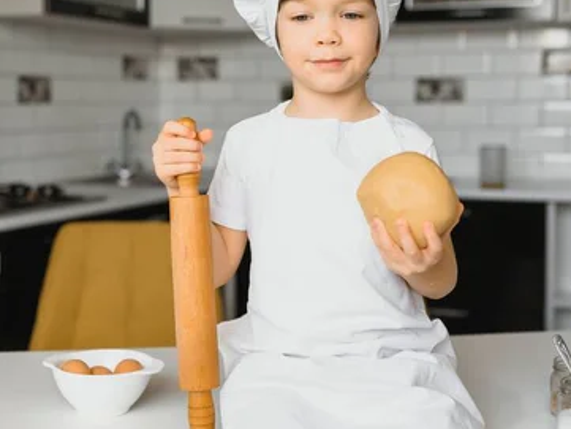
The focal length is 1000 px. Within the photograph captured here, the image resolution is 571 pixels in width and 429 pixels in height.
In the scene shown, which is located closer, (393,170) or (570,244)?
(393,170)

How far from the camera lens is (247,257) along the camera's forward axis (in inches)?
161

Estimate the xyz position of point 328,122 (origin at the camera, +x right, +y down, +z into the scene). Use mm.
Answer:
(53, -114, 1246)

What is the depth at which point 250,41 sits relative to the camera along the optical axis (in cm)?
467

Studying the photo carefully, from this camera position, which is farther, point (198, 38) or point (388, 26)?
point (198, 38)

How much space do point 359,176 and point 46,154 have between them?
2967 millimetres

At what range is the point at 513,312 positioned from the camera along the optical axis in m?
3.93

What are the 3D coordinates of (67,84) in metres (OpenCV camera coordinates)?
(-0.90, -0.53, 4.10)

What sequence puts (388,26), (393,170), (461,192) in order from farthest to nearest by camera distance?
(461,192), (388,26), (393,170)

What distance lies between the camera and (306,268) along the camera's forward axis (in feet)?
3.92

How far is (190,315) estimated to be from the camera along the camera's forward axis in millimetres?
1126

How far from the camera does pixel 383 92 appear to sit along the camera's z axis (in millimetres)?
4510

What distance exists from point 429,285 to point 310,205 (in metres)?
0.17

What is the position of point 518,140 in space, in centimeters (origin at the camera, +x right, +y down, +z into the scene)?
(101, -32, 437)

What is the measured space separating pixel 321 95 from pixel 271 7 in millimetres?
128

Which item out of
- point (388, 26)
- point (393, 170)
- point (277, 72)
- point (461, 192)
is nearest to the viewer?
point (393, 170)

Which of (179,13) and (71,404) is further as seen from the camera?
(179,13)

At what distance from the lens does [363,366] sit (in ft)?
3.75

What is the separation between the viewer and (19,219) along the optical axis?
2832mm

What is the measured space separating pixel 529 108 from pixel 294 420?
350 cm

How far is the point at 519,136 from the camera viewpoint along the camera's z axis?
4373 mm

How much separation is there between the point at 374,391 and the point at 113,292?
1084 mm

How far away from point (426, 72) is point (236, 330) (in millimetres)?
3332
